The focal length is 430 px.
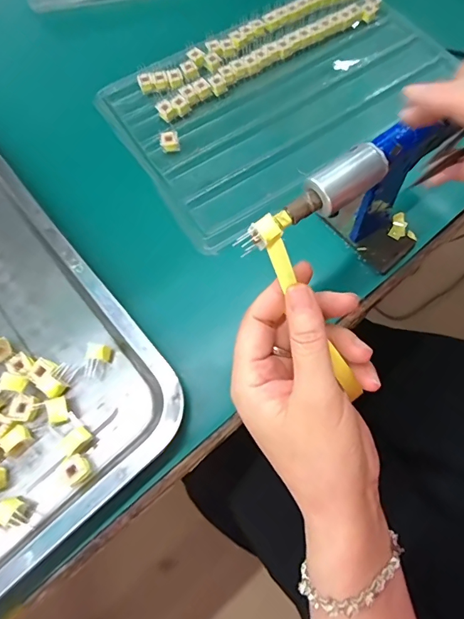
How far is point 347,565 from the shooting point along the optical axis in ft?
0.74

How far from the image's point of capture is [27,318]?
1.122ft

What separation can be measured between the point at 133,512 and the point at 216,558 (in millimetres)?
754

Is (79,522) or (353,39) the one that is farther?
(353,39)

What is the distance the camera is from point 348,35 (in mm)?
421

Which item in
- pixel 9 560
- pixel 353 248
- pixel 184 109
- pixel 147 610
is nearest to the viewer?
pixel 9 560

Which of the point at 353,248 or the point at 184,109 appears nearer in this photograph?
the point at 353,248

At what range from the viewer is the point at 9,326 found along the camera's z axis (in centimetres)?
34.0

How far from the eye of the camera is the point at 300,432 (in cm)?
22.1

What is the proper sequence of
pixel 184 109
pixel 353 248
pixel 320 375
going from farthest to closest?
1. pixel 184 109
2. pixel 353 248
3. pixel 320 375

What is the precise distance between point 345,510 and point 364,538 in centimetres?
2.4

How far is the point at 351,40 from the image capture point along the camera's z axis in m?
0.42

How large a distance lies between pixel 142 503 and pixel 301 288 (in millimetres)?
187

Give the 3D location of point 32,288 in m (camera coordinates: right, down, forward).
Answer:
(-0.155, -0.019, 0.351)

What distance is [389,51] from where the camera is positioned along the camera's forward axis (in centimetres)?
41.2

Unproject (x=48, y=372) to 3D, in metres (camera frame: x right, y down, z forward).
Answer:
(-0.126, 0.041, 0.319)

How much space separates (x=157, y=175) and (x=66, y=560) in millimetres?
283

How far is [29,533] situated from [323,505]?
18.9cm

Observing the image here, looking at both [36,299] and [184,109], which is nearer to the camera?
[36,299]

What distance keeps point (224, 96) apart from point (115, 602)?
35.70 inches

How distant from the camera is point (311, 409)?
21.7cm

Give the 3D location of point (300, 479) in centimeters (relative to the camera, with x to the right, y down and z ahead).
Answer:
(3.6, 8.5, 22.9)

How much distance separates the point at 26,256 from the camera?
36.1cm
